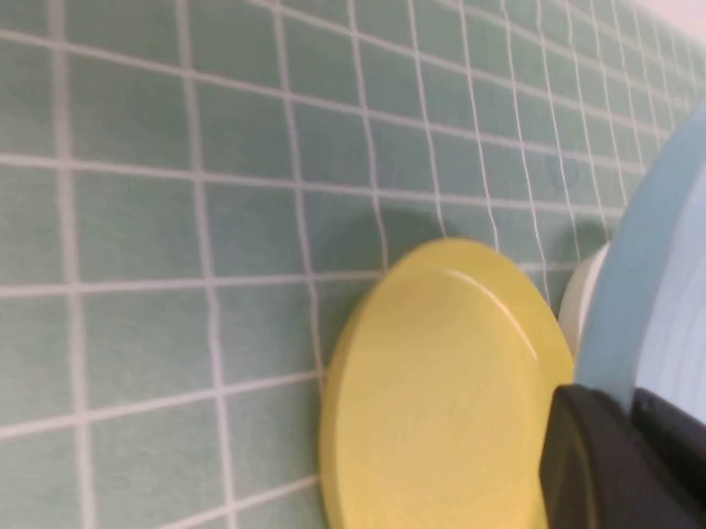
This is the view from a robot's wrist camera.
**Need depth of the spot at pixel column 134, row 147 from the camera.**
Around 8.8 inches

**Need depth of the spot at pixel column 166, row 56 from the camera.**
Around 9.4 inches

**Need depth of the spot at pixel column 93, row 486 from the camera.**
Around 7.8 inches

**Need depth of the spot at pixel column 362, row 87 from the camera.**
Around 11.9 inches

**Need depth of the spot at pixel column 365, row 250 from the camera.**
Around 11.3 inches

